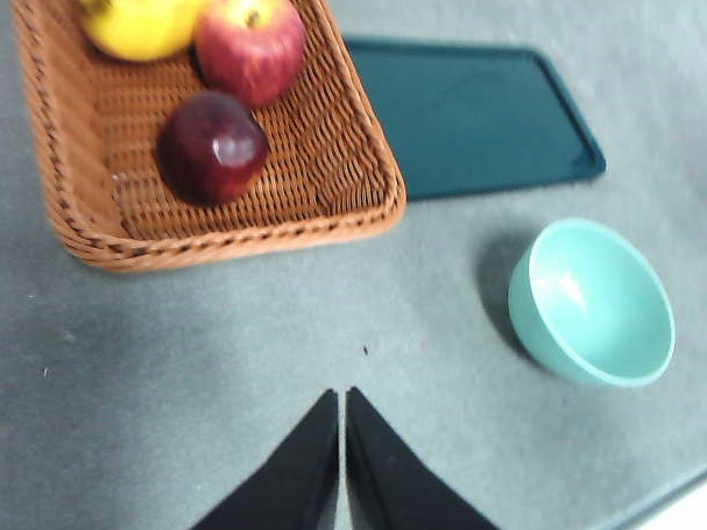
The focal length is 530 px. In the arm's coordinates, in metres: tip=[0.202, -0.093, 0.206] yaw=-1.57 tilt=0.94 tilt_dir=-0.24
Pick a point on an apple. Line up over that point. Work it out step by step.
Apple: pixel (251, 46)
Going straight down, the gripper lands at: (232, 512)
Offset right in the image ≈ -0.028 m, ignoring height (the point only appears right of the landing spot because of the viewpoint)
Offset up in the image ≈ 0.247 m
Image right, in the arm's axes = (cos(yaw), sin(yaw)) = (cos(-1.57), sin(-1.57)) = (0.001, -1.000)
Image up, in the arm's axes = (-sin(yaw), cos(yaw)) = (1.000, 0.001)
Move = offset right * image right + offset up * image up = -0.028 * (0.001, -1.000) + 0.247 * (1.000, 0.001) = (0.247, 0.028) m
New position = tip + move = (0.202, -0.093) + (0.247, 0.028) = (0.449, -0.065) m
Length of the move = sqrt(0.247^2 + 0.028^2) = 0.249 m
Lined up to begin with (within 0.02 m)? 0.249 >= 0.02, so no
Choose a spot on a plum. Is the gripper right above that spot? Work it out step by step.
Plum: pixel (212, 149)
Going straight down, the gripper lands at: (232, 512)
Offset right in the image ≈ -0.040 m
Offset up in the image ≈ 0.170 m
Image right, in the arm's axes = (cos(yaw), sin(yaw)) = (cos(-1.57), sin(-1.57)) = (0.001, -1.000)
Image up, in the arm's axes = (-sin(yaw), cos(yaw)) = (1.000, 0.001)
Move = offset right * image right + offset up * image up = -0.040 * (0.001, -1.000) + 0.170 * (1.000, 0.001) = (0.170, 0.040) m
New position = tip + move = (0.202, -0.093) + (0.170, 0.040) = (0.372, -0.053) m
Length of the move = sqrt(0.170^2 + 0.040^2) = 0.175 m
Lined up (within 0.02 m)? 0.175 >= 0.02, so no
